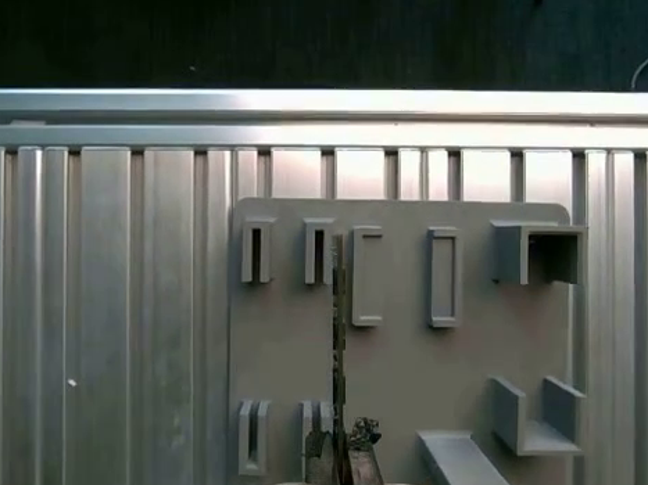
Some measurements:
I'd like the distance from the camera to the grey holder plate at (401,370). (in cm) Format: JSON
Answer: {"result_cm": 33.7}
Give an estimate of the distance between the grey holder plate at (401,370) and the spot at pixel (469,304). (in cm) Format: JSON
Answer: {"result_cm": 5.8}
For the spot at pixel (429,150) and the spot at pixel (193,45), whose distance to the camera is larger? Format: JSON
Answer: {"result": "spot at pixel (193,45)"}
